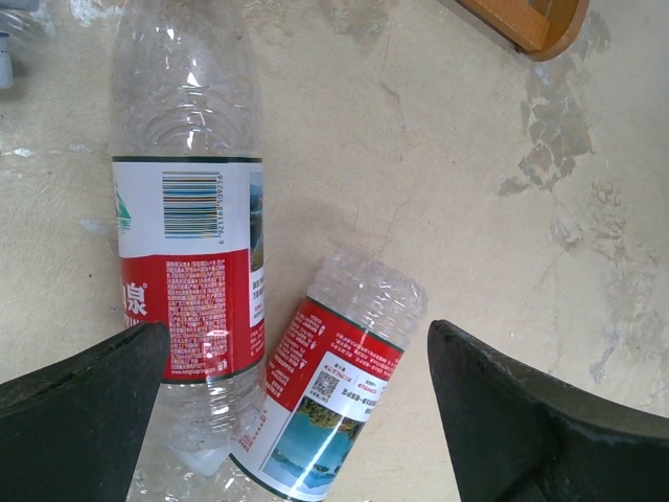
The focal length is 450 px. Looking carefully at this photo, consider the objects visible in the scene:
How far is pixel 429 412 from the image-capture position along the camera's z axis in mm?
346

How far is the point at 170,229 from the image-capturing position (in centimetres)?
16.7

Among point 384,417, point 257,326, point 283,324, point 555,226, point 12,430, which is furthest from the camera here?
point 555,226

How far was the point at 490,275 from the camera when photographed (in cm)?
35.4

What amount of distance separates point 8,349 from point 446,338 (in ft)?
0.64

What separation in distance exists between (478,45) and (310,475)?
0.29 metres

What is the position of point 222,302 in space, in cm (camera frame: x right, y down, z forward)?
(-4.5, 2.1, 17.9)

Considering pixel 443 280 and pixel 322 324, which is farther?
pixel 443 280

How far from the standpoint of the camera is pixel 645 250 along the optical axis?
46.9 cm

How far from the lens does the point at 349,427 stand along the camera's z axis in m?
0.23

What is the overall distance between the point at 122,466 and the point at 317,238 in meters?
0.17

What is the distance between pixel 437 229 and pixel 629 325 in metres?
0.30

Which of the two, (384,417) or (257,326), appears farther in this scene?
(384,417)

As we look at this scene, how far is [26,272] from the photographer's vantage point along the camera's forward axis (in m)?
0.20

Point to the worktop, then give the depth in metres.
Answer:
(496,156), 0.335 metres

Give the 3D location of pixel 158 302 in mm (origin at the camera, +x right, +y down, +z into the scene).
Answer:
(-69, 20, 173)

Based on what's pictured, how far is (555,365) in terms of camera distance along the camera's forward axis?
1.387ft

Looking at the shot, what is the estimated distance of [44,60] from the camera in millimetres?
187
